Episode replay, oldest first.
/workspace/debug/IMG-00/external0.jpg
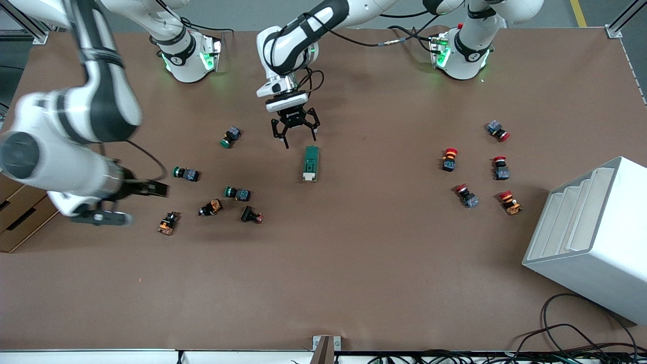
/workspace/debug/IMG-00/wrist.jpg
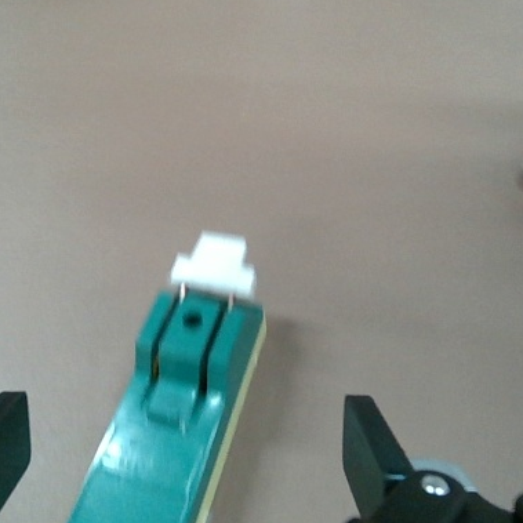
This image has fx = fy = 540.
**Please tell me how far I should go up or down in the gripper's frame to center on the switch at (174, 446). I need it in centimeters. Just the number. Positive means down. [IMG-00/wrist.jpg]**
2.7

